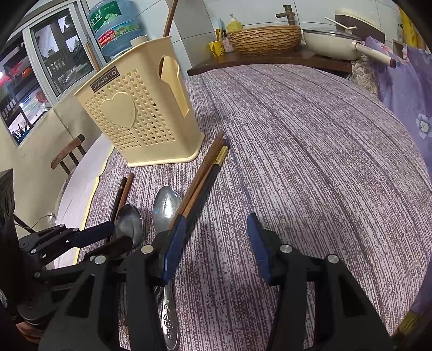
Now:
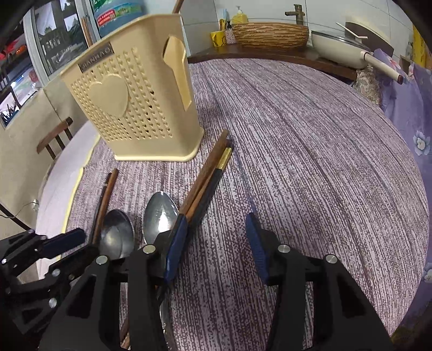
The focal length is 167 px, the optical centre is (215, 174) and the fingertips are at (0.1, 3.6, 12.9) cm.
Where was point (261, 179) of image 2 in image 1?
[254, 169]
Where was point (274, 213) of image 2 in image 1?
[265, 197]
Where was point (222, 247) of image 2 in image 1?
[220, 229]
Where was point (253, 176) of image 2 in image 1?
[246, 168]
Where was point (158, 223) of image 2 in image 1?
[165, 213]
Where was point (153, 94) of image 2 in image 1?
[155, 106]
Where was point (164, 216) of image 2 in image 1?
[170, 206]
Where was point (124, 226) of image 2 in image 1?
[136, 220]
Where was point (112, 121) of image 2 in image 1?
[123, 132]
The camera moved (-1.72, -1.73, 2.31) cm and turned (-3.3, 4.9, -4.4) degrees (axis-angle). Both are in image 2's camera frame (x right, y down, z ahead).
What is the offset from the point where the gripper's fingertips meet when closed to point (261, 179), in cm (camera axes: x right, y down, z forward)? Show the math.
Match in image 1: (254, 169)
Lens distortion: small
Corrected for the turn = (254, 169) rotated by (3.3, -4.9, 4.4) degrees = (240, 162)
Parallax in x = 240 − 261 = -21 px
Pixels from centre = 240 − 215 = 25 px
Depth = (focal length × move right − pixels from centre × move ahead) / parallax = (167 × (-1.72) − 25 × 2.31) / (-21) = (-287.24 − 57.75) / (-21) = -344.99 / (-21) = 16.4 cm
Right of the camera ≈ 4.7 cm
Down from the camera ≈ 0.4 cm
From the fingertips = (right, down, depth) − fingertips = (4.7, 0.4, 16.4) − (0.1, 3.6, 12.9) = (4.6, -3.2, 3.5) cm
Between the fingers? no
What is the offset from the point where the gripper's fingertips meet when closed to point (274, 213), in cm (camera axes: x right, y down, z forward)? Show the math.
Match in image 1: (265, 197)
Lens distortion: small
Corrected for the turn = (265, 197) rotated by (3.3, -4.9, 4.4) degrees = (248, 190)
Parallax in x = 248 − 274 = -26 px
Pixels from centre = 248 − 215 = 33 px
Depth = (focal length × move right − pixels from centre × move ahead) / parallax = (167 × (-1.72) − 33 × 2.31) / (-26) = (-287.24 − 76.23) / (-26) = -363.47 / (-26) = 14.0 cm
Right of the camera ≈ 5.3 cm
Down from the camera ≈ 3.5 cm
From the fingertips = (right, down, depth) − fingertips = (5.3, 3.5, 14.0) − (0.1, 3.6, 12.9) = (5.2, -0.1, 1.1) cm
Between the fingers? no
